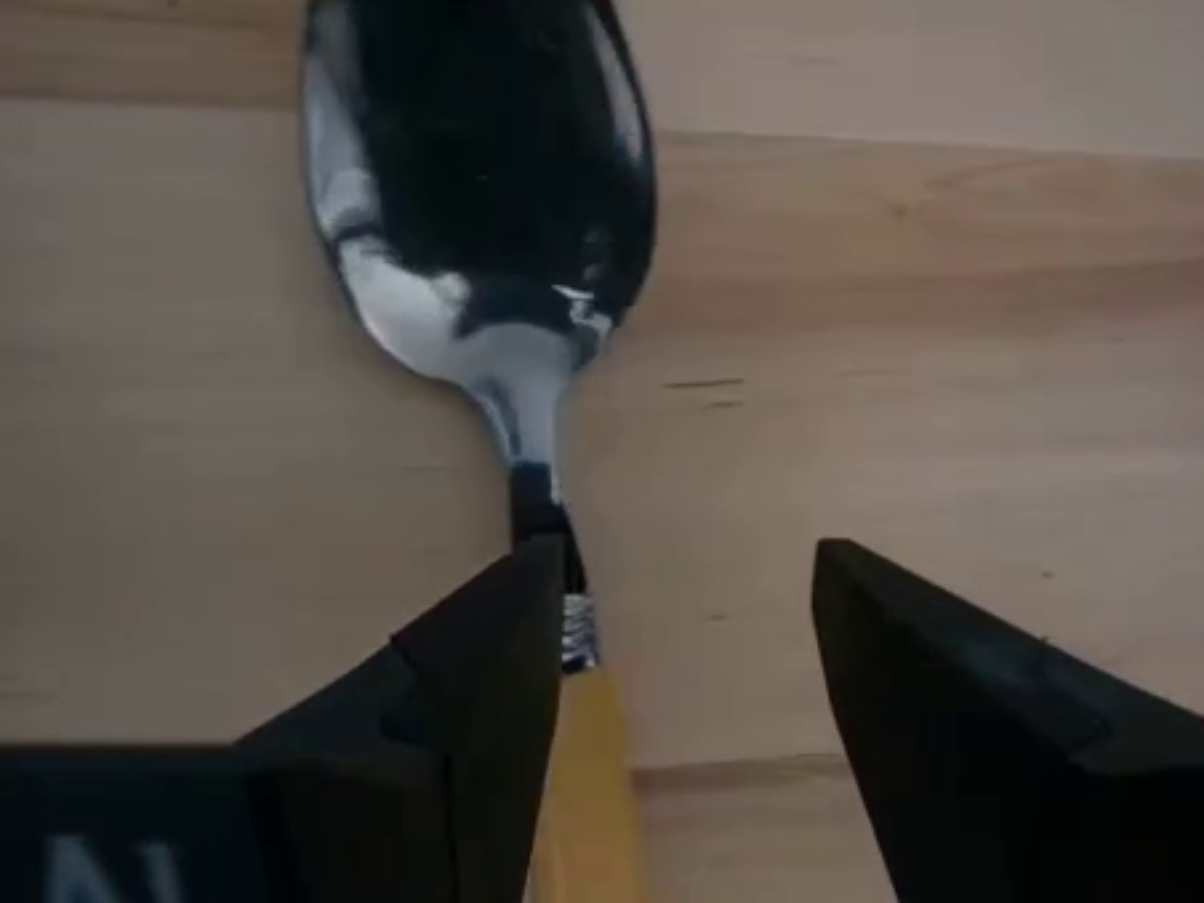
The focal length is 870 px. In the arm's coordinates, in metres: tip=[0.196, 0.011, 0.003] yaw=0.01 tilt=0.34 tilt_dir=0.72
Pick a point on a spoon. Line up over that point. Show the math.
Spoon: at (475, 161)
Where the gripper would land: (648, 538)
Offset right in the image ≈ -0.025 m
Offset up in the image ≈ 0.054 m
Image right, in the arm's axes = (cos(yaw), sin(yaw)) = (cos(0.01), sin(0.01)) = (1.000, 0.010)
Image up, in the arm's axes = (-sin(yaw), cos(yaw)) = (-0.010, 1.000)
Move = offset right * image right + offset up * image up = -0.025 * (1.000, 0.010) + 0.054 * (-0.010, 1.000) = (-0.026, 0.054) m
New position = tip + move = (0.196, 0.011) + (-0.026, 0.054) = (0.170, 0.065) m
Distance to move = sqrt((-0.026)^2 + 0.054^2) = 0.060 m
Lined up before moving (within 0.02 m)? 0.060 >= 0.02, so no
